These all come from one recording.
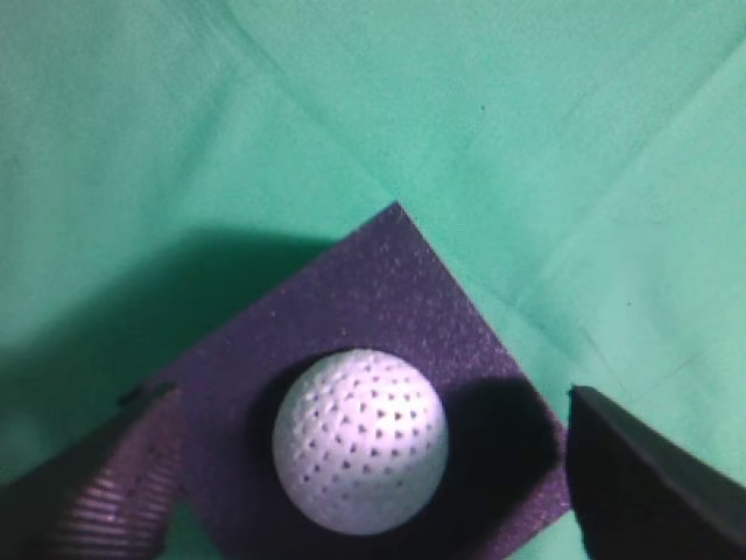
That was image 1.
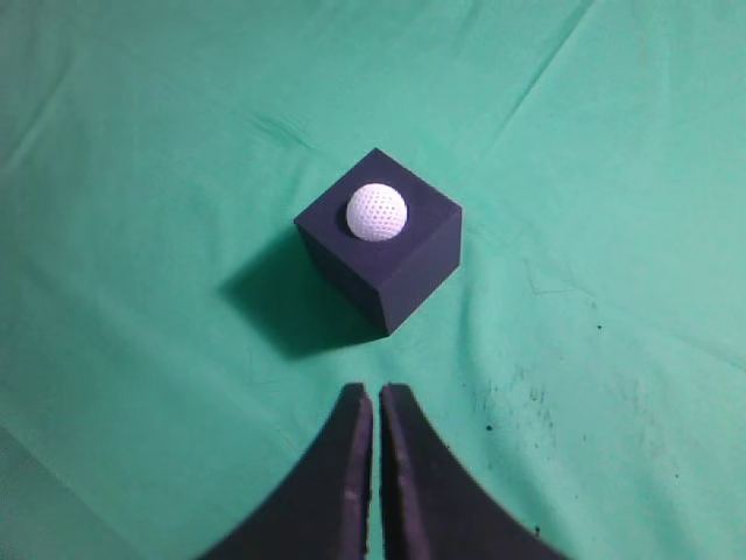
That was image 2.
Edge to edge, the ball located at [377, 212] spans four centimetres.
